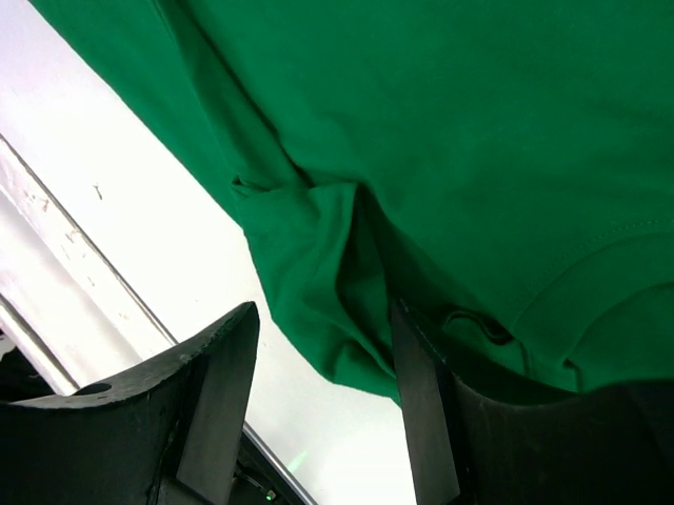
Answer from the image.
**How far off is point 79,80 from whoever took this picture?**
26.6 cm, roughly.

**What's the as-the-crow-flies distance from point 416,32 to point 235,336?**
Looks like 11.4 cm.

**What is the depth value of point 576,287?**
The depth is 14.4 cm.

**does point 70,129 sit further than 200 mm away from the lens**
Yep

